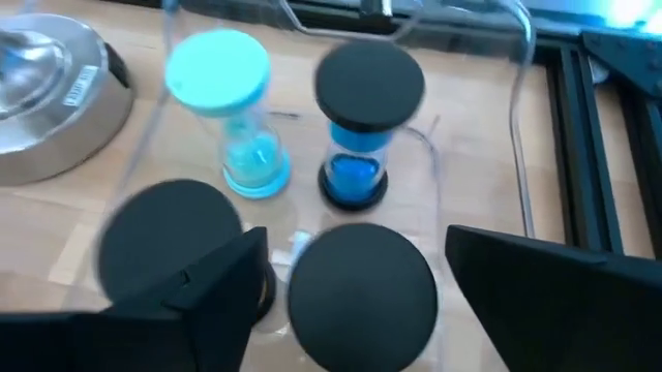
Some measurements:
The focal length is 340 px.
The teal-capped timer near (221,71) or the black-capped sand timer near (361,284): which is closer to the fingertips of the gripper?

black-capped sand timer

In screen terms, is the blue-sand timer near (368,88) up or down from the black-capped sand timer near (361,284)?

up

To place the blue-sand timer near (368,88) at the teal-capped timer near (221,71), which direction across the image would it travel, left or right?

left

